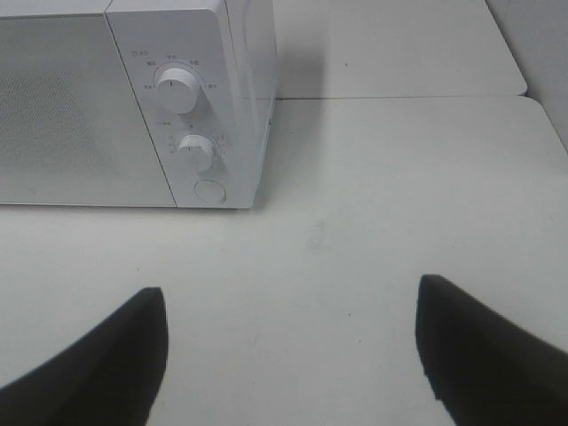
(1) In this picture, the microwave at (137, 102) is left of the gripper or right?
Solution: Left
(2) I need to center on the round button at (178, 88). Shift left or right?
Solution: Left
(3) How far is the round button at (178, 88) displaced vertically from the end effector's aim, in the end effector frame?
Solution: Up 2.2 cm
